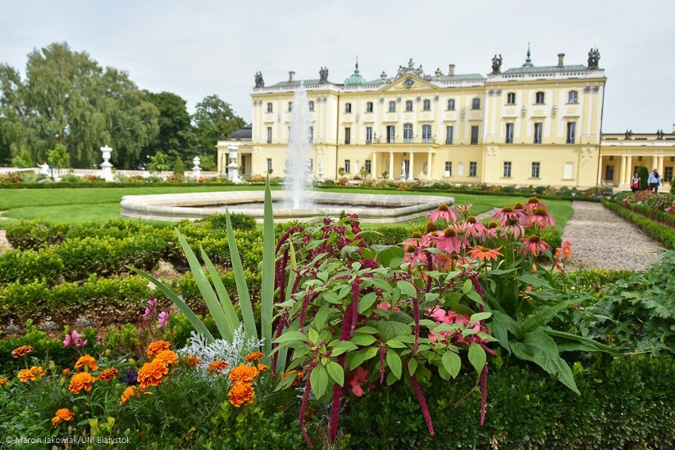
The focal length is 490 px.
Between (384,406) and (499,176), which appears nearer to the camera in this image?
(384,406)

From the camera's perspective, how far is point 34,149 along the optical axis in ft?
116

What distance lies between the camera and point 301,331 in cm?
192

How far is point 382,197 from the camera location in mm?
13750

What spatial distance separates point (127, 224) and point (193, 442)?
222 inches

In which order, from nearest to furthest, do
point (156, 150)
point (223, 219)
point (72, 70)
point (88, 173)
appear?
point (223, 219)
point (88, 173)
point (72, 70)
point (156, 150)

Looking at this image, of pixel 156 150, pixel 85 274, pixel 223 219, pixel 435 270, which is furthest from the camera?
pixel 156 150

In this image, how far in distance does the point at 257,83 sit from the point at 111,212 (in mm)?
39869

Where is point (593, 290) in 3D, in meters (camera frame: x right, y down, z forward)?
(1.88, 0.48, 3.62)

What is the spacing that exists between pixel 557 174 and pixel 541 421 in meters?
40.4

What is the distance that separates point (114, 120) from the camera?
1553 inches

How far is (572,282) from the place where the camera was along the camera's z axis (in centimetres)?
387

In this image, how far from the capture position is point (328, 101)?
45.2 metres

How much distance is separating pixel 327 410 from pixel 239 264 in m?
0.83

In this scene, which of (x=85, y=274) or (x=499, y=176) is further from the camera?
(x=499, y=176)

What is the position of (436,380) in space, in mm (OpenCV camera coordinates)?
(432, 676, 2139)

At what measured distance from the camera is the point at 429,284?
211 cm

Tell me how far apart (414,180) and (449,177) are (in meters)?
3.66

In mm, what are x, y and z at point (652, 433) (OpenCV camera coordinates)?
(1465, 971, 2293)

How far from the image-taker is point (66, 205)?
13.1 meters

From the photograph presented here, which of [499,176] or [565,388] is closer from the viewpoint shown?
[565,388]

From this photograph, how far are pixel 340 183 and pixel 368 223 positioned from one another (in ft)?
74.5

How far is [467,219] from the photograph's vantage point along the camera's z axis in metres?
2.68
